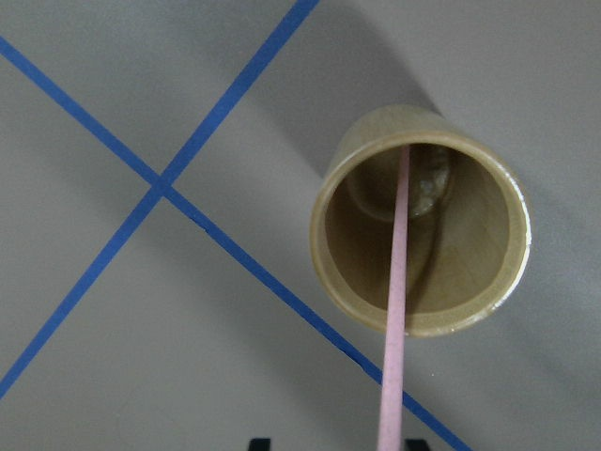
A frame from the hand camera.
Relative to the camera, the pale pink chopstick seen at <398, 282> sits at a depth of 18 centimeters.
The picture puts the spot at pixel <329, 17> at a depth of 25 centimeters.
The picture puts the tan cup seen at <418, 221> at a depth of 27 centimeters.
